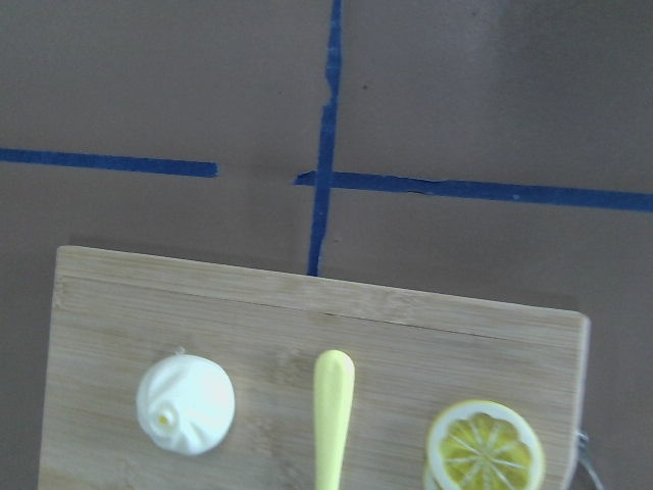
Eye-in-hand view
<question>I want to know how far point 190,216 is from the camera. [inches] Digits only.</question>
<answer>12.4</answer>
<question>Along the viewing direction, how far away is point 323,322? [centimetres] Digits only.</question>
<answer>27.7</answer>
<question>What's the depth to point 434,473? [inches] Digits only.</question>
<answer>10.0</answer>
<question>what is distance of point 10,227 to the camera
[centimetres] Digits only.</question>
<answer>34.9</answer>
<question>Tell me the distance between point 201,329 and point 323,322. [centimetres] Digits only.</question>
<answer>8.0</answer>
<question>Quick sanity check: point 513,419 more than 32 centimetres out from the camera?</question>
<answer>Nope.</answer>
